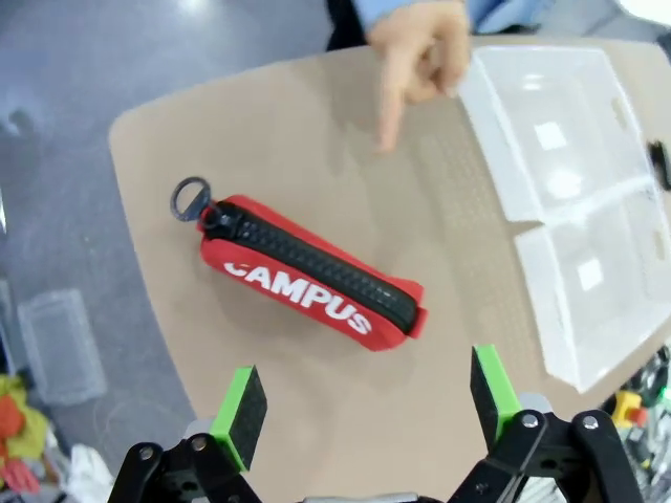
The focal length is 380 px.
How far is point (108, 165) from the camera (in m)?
1.191
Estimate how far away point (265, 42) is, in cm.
133.6
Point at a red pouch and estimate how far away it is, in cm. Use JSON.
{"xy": [309, 277], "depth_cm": 29.2}
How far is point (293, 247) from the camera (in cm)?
28.9
